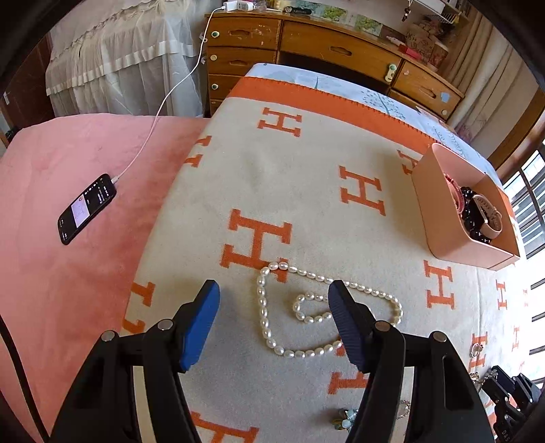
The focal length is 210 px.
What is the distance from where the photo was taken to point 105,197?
296 mm

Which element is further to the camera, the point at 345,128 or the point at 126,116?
the point at 126,116

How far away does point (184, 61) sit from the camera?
671 millimetres

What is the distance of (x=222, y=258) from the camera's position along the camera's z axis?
139 millimetres

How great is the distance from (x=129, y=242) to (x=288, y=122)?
0.28 meters

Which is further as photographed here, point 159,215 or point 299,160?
point 299,160

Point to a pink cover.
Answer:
[57, 295]

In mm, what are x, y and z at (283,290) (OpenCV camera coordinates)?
(8, 39, 134)

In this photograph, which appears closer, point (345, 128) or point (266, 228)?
point (266, 228)

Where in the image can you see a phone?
(87,209)

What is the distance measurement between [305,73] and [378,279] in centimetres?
35.6

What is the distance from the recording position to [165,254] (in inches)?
5.33

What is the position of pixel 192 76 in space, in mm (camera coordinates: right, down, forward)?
(-398, -787, 795)

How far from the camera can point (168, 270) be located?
0.13m

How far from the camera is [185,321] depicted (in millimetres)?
76

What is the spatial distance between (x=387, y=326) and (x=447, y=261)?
0.515 ft

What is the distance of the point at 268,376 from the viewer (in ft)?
0.36

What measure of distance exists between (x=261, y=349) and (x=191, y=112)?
3.922 ft

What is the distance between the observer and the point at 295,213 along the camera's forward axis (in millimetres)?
160
